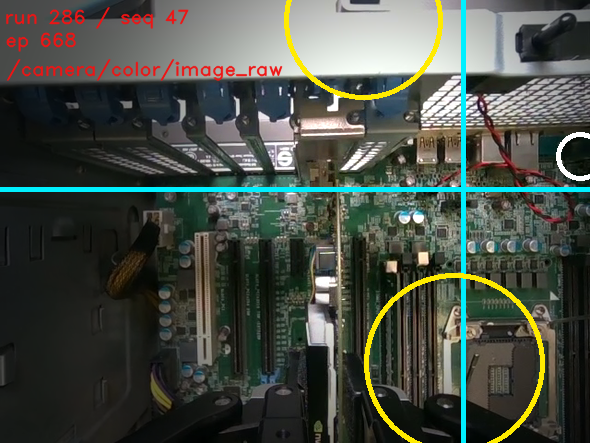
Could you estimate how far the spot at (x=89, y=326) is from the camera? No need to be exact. 18 cm
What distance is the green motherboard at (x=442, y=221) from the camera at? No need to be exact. 25 cm
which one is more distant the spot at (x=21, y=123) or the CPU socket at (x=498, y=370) the CPU socket at (x=498, y=370)
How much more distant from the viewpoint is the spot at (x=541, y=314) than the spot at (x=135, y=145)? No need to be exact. 10 cm
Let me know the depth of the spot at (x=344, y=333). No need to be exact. 25 cm
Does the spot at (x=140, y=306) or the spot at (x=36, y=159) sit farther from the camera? the spot at (x=140, y=306)
